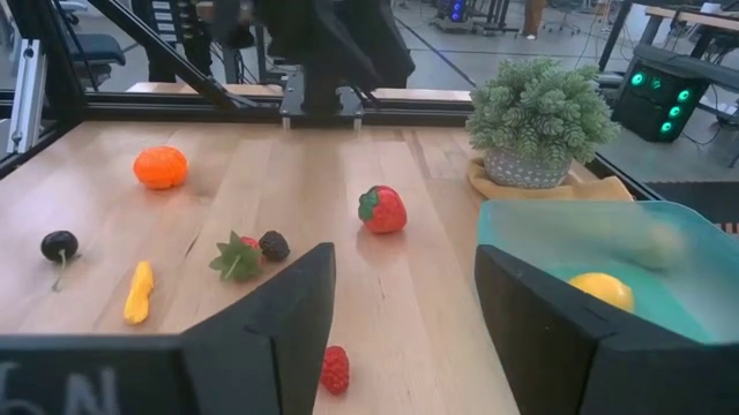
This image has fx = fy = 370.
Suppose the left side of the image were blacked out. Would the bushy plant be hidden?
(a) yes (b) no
(b) no
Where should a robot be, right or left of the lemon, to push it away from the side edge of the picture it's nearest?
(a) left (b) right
(b) right
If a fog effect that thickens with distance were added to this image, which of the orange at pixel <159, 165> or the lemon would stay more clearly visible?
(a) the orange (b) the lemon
(b) the lemon
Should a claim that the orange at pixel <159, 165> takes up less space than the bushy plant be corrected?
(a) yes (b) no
(b) no
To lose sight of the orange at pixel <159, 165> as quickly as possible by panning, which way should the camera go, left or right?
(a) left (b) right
(b) right
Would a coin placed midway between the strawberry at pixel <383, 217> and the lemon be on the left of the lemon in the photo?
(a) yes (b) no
(a) yes
